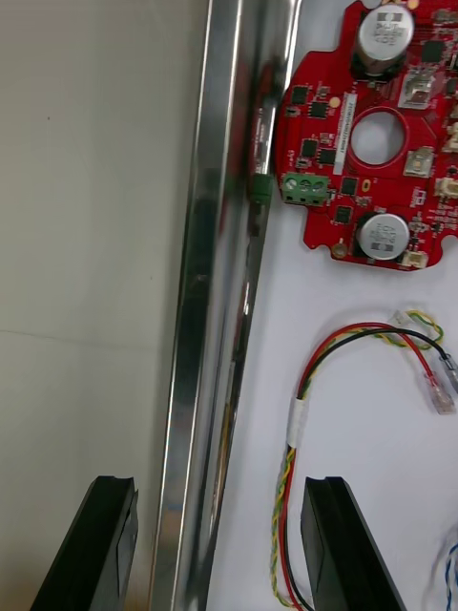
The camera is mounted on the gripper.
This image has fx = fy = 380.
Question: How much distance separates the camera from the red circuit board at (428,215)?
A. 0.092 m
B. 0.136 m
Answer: B

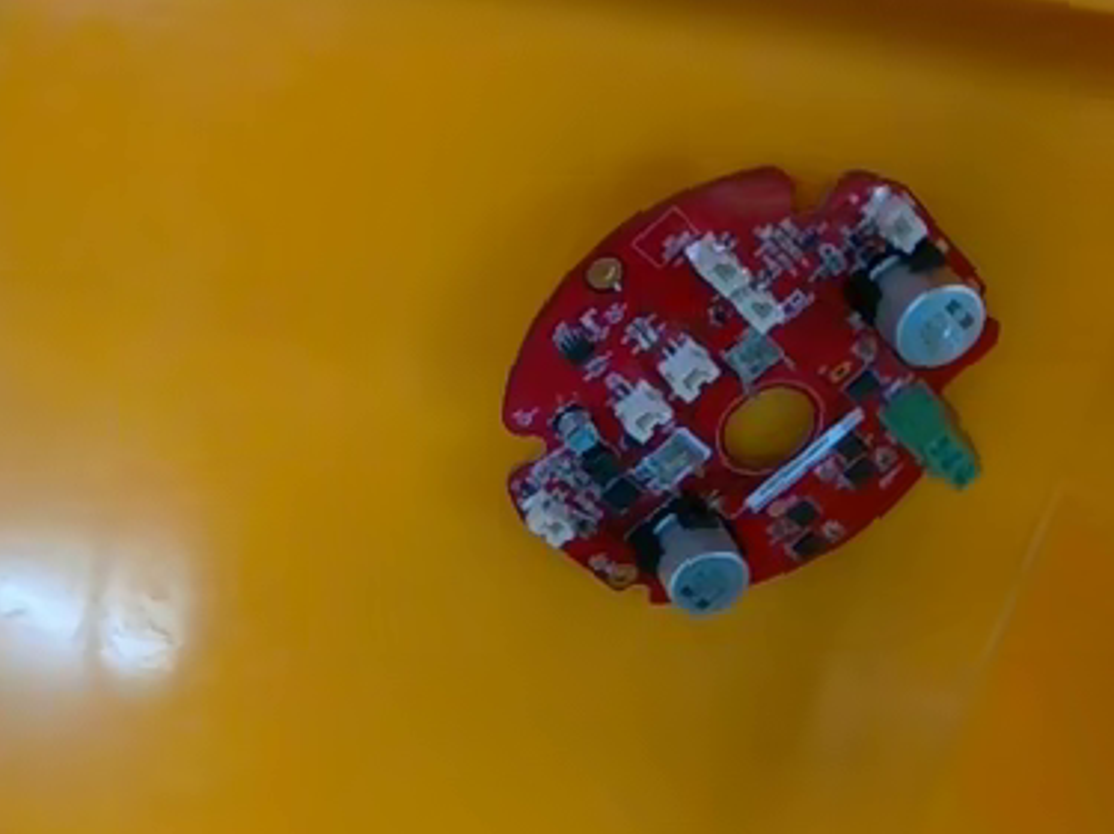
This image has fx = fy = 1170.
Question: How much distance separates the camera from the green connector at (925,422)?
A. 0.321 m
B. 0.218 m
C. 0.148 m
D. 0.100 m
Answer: B

